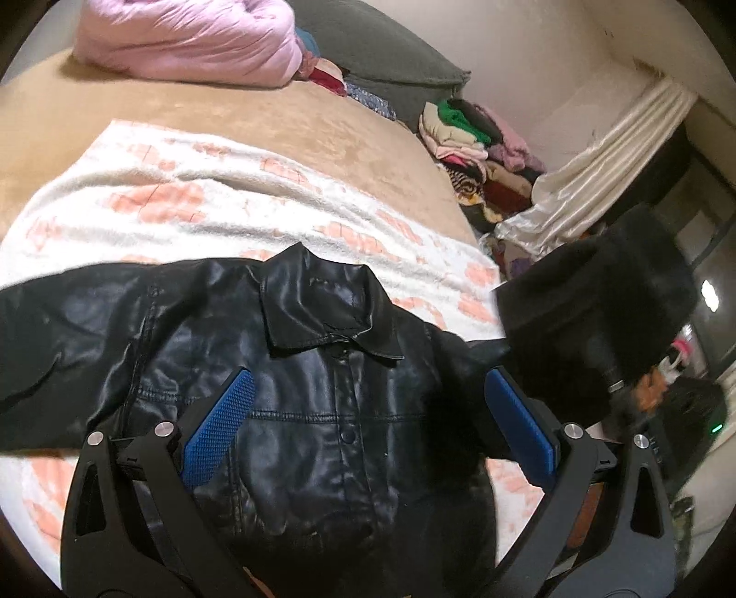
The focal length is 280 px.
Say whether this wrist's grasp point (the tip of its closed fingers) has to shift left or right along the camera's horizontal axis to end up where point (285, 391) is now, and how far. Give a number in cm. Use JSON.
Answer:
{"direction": "left", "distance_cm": 7.8}

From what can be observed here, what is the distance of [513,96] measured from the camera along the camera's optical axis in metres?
1.581

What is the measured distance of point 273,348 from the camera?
0.909ft

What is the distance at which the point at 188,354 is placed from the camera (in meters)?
0.206

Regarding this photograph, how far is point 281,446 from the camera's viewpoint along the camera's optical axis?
0.724ft

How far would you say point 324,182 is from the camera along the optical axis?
0.555 metres

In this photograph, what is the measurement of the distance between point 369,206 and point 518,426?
1.923 ft

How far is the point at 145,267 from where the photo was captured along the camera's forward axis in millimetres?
222

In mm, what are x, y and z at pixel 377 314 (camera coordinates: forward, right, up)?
(373, 15, -27)

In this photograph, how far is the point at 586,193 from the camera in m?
1.326

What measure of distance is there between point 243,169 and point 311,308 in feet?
0.891

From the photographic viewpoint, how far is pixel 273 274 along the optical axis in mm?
325

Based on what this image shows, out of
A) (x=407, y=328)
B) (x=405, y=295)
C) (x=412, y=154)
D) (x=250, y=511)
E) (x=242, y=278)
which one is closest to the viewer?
(x=250, y=511)

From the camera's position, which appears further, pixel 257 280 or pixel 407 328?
pixel 407 328

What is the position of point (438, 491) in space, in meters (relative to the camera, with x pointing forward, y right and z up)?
(0.288, 0.091, -0.251)

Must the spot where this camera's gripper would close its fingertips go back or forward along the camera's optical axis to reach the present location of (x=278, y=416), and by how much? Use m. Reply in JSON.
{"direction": "forward", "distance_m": 0.107}

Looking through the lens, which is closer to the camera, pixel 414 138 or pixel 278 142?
pixel 278 142

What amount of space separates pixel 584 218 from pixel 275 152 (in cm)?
179.2

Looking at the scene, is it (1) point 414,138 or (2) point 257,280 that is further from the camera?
(1) point 414,138

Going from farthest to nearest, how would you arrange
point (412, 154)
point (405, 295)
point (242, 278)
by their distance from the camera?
1. point (412, 154)
2. point (405, 295)
3. point (242, 278)

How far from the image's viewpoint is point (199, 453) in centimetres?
6.2

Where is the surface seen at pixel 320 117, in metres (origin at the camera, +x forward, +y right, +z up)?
(0.833, -0.156, 0.607)

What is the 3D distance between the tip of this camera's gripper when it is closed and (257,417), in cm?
15.9

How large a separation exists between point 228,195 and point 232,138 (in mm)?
221

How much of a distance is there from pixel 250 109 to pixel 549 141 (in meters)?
2.387

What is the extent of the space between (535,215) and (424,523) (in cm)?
187.1

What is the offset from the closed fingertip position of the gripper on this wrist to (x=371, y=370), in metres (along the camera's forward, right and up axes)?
(0.198, 0.007, -0.055)
